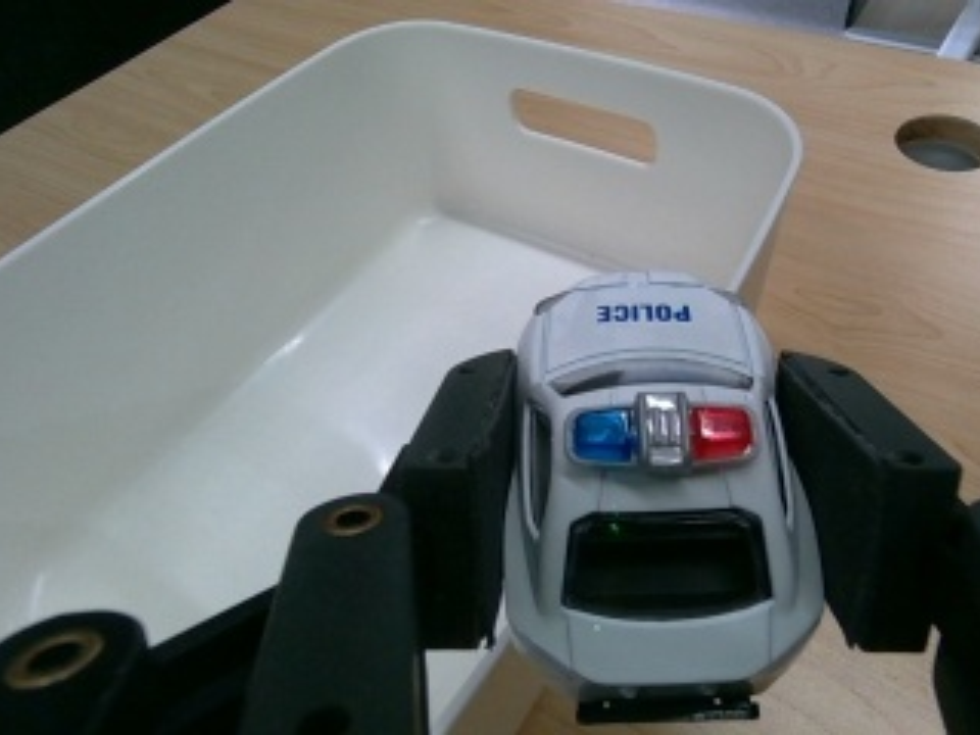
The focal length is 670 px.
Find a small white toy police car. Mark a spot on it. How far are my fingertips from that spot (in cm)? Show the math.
Where the fingertips would meet: at (642, 405), depth ≈ 11.2 cm
Small white toy police car: at (659, 534), depth ≈ 7.9 cm
Ahead = object depth - fingertip depth = 7.9 - 11.2 = -3.3 cm
Right of the fingertips ≈ -0.1 cm
Down from the fingertips ≈ 1.3 cm
Total distance = √(ahead² + right² + down²) = √((-3.3)² + (-0.1)² + 1.3²) = 3.5 cm
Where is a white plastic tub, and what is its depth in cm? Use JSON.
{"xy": [200, 350], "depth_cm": 26.7}
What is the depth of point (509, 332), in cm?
29.1
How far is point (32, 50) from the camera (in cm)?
97.7
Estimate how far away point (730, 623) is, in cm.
7.6
